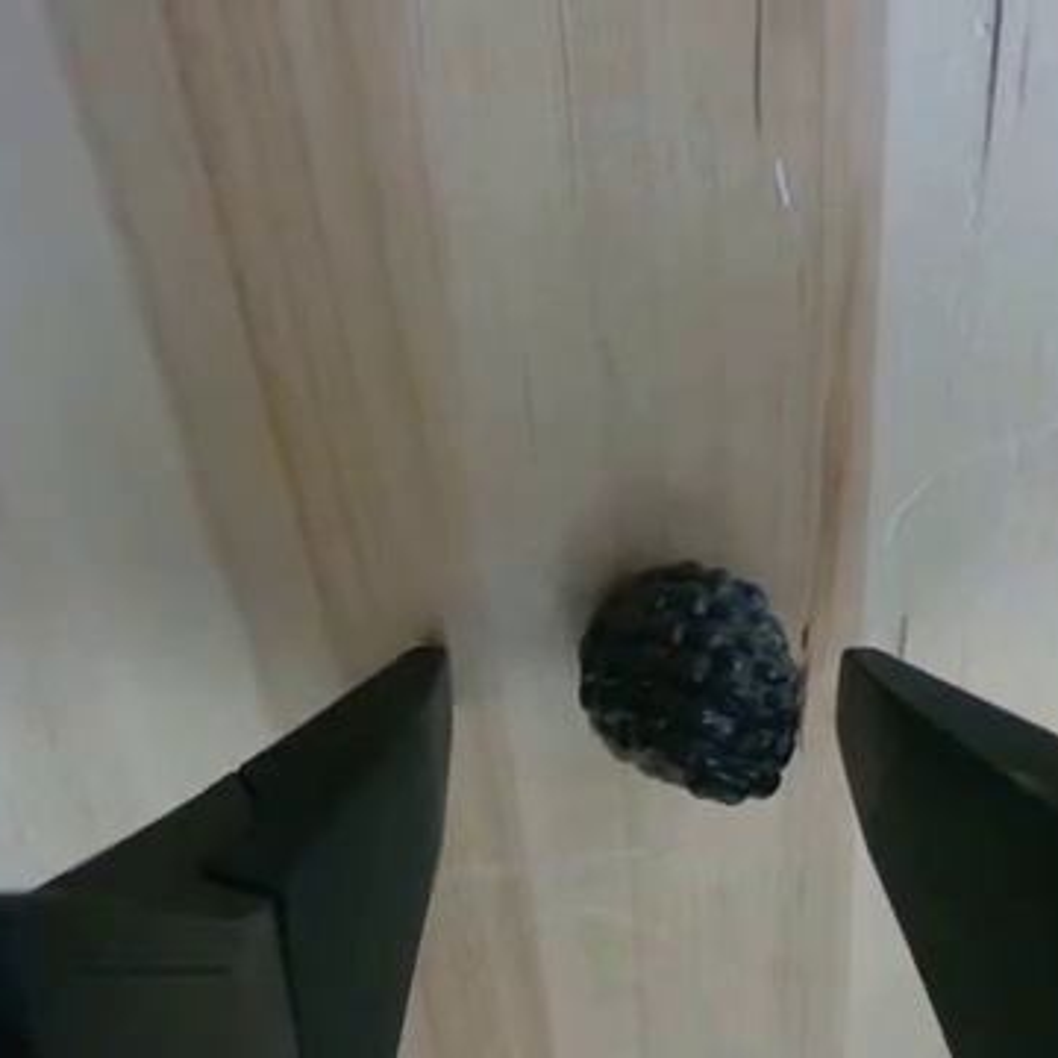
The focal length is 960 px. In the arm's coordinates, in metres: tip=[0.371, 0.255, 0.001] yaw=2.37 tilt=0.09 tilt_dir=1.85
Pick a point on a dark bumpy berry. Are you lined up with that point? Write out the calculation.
Dark bumpy berry: at (692, 674)
Spot straight below the gripper: (669, 687)
Error right in the image ≈ -0.001 m
Error up in the image ≈ 0.009 m
Image right, in the arm's axes = (cos(yaw), sin(yaw)) = (cos(2.37), sin(2.37)) = (-0.717, 0.697)
Image up, in the arm's axes = (-sin(yaw), cos(yaw)) = (-0.697, -0.717)
Move = error right · image right + error up · image up = -0.001 · (-0.717, 0.697) + 0.009 · (-0.697, -0.717) = (-0.006, -0.007) m
Goal = tip + move = (0.371, 0.255) + (-0.006, -0.007) = (0.365, 0.248) m
Length of the move = √((-0.006)² + (-0.007)²) = 0.009 m
Lined up (within 0.02 m)? 0.009 < 0.02, so yes
